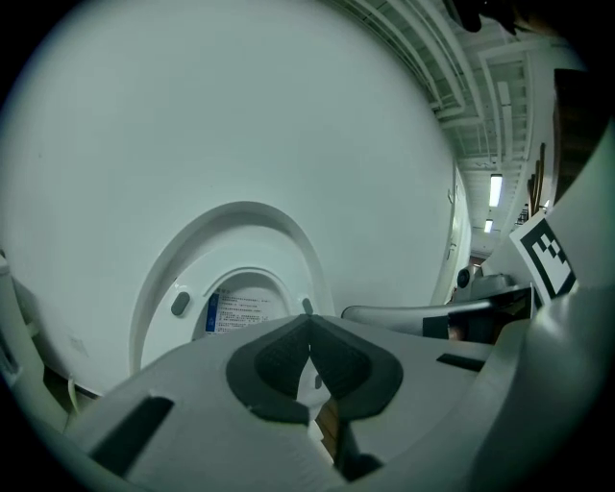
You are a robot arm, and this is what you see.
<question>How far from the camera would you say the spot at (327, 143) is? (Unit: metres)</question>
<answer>0.375 m, roughly.</answer>
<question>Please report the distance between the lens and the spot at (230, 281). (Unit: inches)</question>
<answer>Roughly 10.1 in from the viewpoint.</answer>
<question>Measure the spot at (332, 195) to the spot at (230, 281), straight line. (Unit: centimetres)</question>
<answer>The distance is about 34.5 cm.</answer>
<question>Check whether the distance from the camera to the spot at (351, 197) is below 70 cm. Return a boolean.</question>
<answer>True</answer>
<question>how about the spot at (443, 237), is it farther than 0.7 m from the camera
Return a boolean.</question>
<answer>True</answer>
